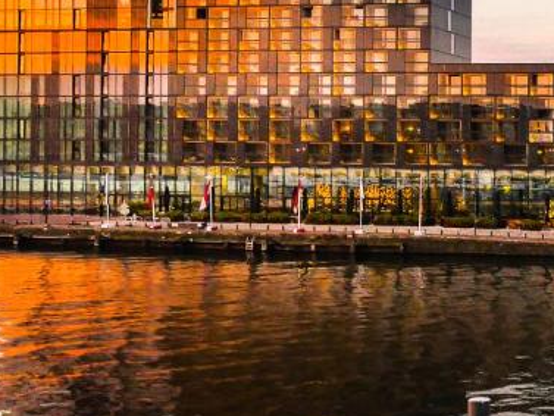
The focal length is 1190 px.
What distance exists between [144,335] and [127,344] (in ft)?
11.0

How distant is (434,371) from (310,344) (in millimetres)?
10115

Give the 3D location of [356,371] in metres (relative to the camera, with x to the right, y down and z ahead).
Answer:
(3.65, 7.42, 54.48)

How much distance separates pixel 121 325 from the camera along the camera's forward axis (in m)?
71.4

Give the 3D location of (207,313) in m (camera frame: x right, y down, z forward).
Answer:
(-4.31, 6.67, 76.22)

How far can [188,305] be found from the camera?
81101mm

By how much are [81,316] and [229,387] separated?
2712 centimetres

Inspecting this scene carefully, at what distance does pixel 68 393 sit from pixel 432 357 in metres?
17.8

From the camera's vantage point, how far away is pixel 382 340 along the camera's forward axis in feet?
209

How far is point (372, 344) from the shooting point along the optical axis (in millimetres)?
62268

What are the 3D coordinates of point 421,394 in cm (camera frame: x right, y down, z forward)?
(592, 763, 4879)

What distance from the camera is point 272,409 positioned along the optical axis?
4596 centimetres

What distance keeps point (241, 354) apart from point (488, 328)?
16170 millimetres

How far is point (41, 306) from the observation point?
8187 cm

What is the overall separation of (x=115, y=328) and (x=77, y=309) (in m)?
10.3

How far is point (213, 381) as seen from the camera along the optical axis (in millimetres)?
52403

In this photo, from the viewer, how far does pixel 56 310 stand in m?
79.4

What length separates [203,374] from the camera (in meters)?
54.2
